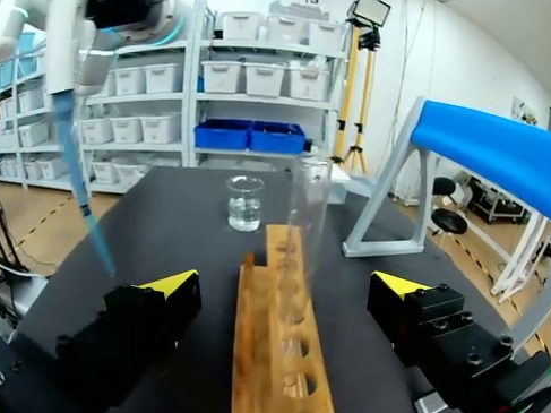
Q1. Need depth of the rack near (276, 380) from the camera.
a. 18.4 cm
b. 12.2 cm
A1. b

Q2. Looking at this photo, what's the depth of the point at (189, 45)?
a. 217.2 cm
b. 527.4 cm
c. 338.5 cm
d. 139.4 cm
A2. d

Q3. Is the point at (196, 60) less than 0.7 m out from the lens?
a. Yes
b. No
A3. b

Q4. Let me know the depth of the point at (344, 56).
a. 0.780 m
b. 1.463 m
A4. b

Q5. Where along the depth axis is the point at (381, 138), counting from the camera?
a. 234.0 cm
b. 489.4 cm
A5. a

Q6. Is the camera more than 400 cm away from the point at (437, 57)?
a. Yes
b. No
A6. b

